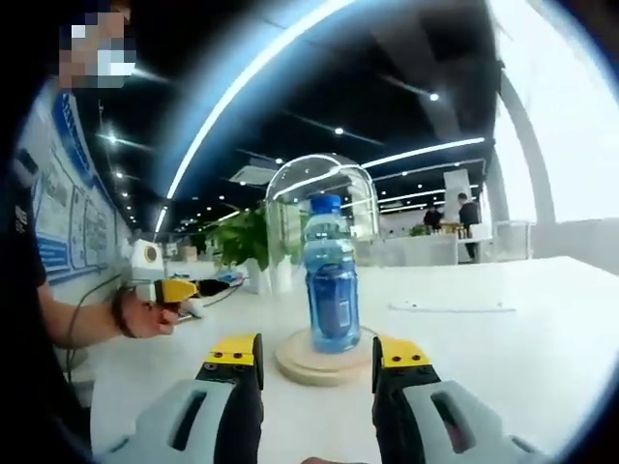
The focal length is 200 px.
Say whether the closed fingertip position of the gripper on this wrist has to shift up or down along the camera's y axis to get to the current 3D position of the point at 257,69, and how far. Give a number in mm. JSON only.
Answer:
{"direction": "up", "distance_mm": 1666}

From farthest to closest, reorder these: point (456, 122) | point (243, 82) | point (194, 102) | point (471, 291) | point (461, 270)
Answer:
point (456, 122) > point (194, 102) > point (243, 82) > point (461, 270) > point (471, 291)

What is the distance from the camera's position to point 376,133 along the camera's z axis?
3113 millimetres

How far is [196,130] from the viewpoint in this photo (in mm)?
2405

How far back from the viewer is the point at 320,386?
0.616 feet

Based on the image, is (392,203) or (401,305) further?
(392,203)

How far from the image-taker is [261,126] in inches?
108.50

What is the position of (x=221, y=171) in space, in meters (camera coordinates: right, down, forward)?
(-2.029, -1.421, 3.846)

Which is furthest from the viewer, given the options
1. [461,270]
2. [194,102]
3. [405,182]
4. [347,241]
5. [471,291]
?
[405,182]

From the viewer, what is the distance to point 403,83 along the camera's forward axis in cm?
193.1

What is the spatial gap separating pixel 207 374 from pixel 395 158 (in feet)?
14.455

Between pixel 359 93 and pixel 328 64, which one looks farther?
pixel 359 93

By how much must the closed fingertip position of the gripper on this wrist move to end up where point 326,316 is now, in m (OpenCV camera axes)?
(0.000, 0.043, 0.116)

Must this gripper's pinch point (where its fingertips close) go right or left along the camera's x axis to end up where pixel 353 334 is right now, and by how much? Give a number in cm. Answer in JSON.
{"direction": "right", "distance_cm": 3.6}

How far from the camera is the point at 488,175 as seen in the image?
12.131ft

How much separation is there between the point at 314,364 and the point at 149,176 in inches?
192.47

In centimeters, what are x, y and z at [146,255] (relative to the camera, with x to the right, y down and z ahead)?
(-26.7, 2.7, 23.6)

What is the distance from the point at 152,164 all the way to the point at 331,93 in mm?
3506

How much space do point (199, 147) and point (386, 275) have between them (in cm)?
358.8

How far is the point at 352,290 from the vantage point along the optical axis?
24.8cm

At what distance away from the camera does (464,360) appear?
0.563 ft

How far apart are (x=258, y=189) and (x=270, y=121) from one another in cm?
243.4

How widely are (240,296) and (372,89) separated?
2.795 m

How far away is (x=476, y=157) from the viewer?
11.439 feet

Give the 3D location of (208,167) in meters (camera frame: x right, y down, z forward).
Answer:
(-2.241, -1.454, 3.598)

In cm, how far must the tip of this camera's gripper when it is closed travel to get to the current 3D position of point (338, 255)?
12.1

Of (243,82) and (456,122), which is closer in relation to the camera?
(243,82)
